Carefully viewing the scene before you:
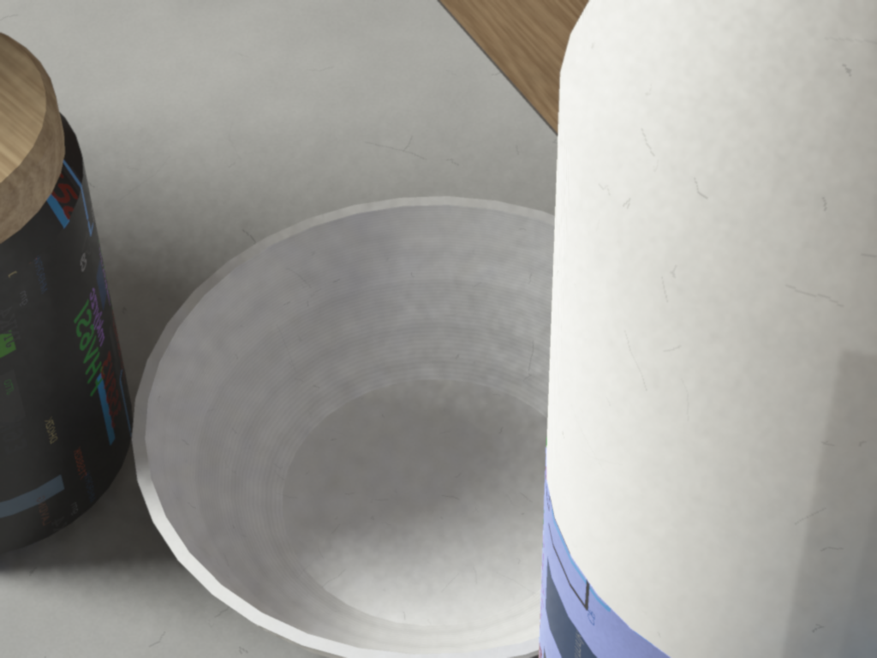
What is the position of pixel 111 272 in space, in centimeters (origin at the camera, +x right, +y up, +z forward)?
(-8.7, 1.5, 57.3)

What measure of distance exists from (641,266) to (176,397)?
26.3 centimetres

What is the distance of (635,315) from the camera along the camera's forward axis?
267 mm

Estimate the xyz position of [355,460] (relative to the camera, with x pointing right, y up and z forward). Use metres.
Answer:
(-0.020, -0.032, 0.525)

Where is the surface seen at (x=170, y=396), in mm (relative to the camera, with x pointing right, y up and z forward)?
(-63, -16, 505)

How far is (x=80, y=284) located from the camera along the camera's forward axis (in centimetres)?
47.1

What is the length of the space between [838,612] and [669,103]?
0.253 feet

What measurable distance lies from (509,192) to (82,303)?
15.5 cm

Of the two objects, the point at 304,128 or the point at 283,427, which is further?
the point at 304,128

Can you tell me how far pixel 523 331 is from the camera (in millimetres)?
539

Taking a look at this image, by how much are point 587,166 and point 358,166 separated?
33.6 cm

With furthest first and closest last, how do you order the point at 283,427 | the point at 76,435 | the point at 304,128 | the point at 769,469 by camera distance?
the point at 304,128 > the point at 283,427 > the point at 76,435 > the point at 769,469

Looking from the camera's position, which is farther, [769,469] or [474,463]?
[474,463]

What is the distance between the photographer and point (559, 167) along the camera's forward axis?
0.280m

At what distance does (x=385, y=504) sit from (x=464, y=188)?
0.369 feet

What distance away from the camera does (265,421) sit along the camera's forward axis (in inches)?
20.71

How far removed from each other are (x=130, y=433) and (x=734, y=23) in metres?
0.310

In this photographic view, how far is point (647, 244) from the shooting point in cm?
25.7

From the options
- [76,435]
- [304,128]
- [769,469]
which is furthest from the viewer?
[304,128]

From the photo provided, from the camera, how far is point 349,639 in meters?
0.479

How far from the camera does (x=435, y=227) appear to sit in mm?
538

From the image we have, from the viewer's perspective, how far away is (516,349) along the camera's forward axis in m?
0.539
